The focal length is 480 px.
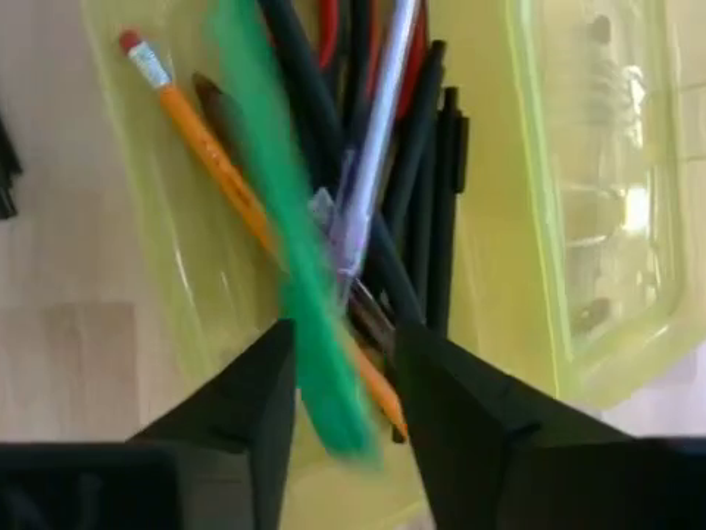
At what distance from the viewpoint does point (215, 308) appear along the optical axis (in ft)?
0.569

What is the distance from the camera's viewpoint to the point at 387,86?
0.170 m

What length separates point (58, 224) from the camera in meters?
0.149

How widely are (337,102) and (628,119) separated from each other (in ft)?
0.549

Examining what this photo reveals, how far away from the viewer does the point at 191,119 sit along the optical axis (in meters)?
0.155

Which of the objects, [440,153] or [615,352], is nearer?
[440,153]

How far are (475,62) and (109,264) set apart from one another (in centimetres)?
17.0

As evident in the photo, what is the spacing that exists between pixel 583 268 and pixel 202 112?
0.650 ft

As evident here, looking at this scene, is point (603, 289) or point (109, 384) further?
point (603, 289)

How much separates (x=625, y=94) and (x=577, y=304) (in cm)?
10.8

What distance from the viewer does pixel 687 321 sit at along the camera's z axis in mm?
292

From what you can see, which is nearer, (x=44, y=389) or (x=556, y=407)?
(x=556, y=407)

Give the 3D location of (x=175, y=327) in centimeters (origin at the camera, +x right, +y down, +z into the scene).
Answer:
(-6.4, 2.3, 16.8)

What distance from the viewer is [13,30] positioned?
0.139 m

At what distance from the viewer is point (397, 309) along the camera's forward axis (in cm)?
18.2

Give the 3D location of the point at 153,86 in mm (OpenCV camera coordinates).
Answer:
(-65, -58, 151)

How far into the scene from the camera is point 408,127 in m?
0.187
